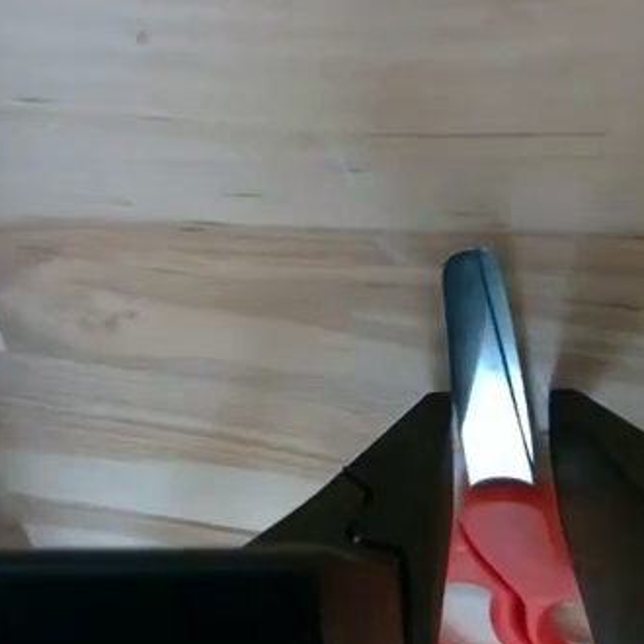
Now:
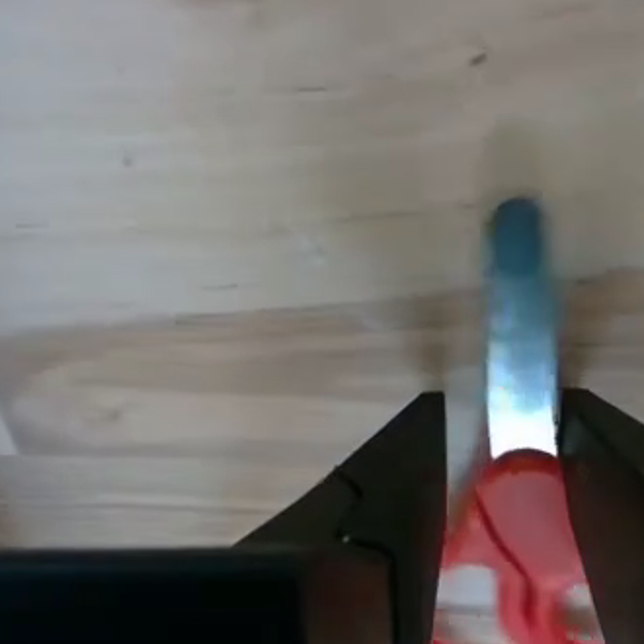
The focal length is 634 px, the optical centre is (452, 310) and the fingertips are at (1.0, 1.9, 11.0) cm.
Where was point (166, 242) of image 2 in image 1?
[179, 137]
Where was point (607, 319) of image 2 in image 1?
out of view
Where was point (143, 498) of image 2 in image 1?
[138, 413]
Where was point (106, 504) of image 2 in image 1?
[99, 415]
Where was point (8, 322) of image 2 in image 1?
[4, 206]
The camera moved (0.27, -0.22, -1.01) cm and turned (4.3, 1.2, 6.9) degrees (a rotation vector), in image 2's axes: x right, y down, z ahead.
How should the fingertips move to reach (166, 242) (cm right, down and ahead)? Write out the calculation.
Same point in image 1: (179, 137)
Lens distortion: small
Without the rotation = (179, 137) rotated by (-4.3, -1.2, -6.9) degrees = (152, 220)
Shift in y = 220 − 242 = -22 px
Pixels from centre = 220 − 310 = -90 px
Depth = (focal length × move down − pixels from centre × move ahead) / shift = (634 × (-0.22) − (-90) × (-1.01)) / (-22) = (-139.48 − 90.9) / (-22) = -230.38 / (-22) = 10.5 cm
Right of the camera = (x − centre x) × depth / focal length = (166 − 452) × 10.5 / 634 = -4.7 cm
Down from the camera = (y − centre y) × depth / focal length = (242 − 310) × 10.5 / 634 = -1.1 cm
From the fingertips = (right, down, depth) − fingertips = (-4.7, -1.1, 10.5) − (1.0, 1.9, 11.0) = (-5.7, -3.0, -0.5) cm
Between the fingers? no
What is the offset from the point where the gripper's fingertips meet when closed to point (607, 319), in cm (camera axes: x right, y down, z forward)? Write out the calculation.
Same point in image 1: out of view, so can't triangulate
Depth by eye ≈ 10.5 cm
Right of the camera = (x − centre x) × depth / focal length = (607 − 452) × 10.5 / 634 = 2.6 cm
Down from the camera = (y − centre y) × depth / focal length = (319 − 310) × 10.5 / 634 = 0.1 cm
From the fingertips = (right, down, depth) − fingertips = (2.6, 0.1, 10.5) − (1.0, 1.9, 11.0) = (1.6, -1.8, -0.5) cm
Between the fingers? no
